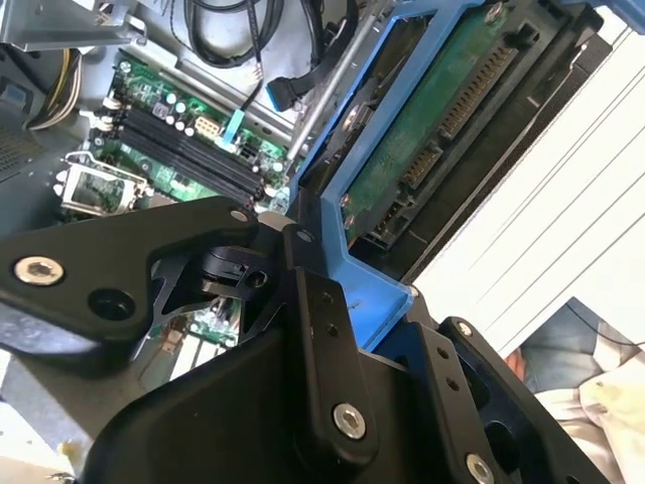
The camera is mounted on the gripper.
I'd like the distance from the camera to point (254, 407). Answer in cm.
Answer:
6.6 centimeters.
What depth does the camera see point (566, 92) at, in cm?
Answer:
Its depth is about 10.8 centimeters.
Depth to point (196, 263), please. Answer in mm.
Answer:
About 102 millimeters from the camera.
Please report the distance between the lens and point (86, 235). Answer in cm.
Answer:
Maybe 7.6 centimeters.
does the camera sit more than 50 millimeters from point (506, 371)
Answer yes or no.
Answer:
Yes.
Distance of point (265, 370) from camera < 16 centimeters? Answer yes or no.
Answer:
Yes.
